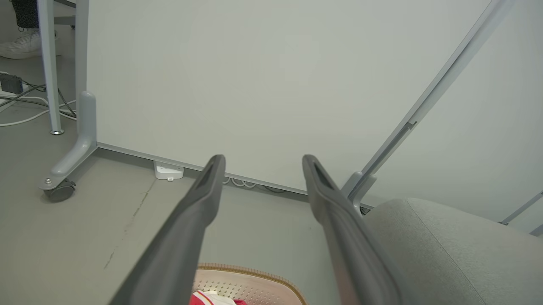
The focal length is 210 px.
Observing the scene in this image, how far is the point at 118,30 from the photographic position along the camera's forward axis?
49.3 cm

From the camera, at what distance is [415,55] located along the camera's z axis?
59.9cm

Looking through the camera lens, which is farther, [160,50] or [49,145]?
[49,145]

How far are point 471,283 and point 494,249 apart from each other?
16.9cm

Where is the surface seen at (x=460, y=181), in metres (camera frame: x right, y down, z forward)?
(0.892, 0.170, 0.941)

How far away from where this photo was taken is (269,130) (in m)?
0.686

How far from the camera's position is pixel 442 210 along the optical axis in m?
0.566

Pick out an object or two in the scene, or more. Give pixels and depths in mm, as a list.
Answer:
- seat (446, 250): 441 mm

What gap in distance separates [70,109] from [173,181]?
1.733ft

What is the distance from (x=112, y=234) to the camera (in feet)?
1.706

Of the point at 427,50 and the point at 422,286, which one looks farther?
the point at 427,50

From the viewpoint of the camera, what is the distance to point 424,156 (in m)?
0.833

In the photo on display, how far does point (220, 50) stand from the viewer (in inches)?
21.30

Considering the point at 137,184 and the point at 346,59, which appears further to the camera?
the point at 137,184

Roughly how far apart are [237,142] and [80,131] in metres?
0.464

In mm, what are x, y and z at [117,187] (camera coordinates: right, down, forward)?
(-472, 130, 633)

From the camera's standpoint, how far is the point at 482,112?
28.91 inches

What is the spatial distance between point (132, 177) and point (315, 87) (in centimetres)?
66.1
